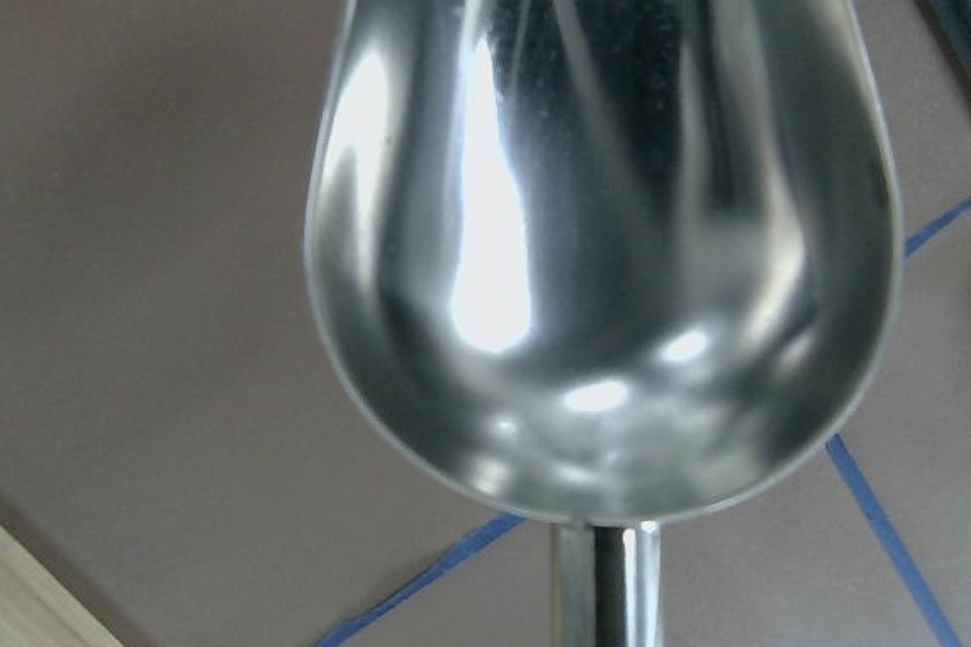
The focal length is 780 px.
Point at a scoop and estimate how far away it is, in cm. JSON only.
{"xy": [603, 208], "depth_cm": 13.8}
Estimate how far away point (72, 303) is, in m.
0.346
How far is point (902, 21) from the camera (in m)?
0.384
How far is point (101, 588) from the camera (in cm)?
36.5
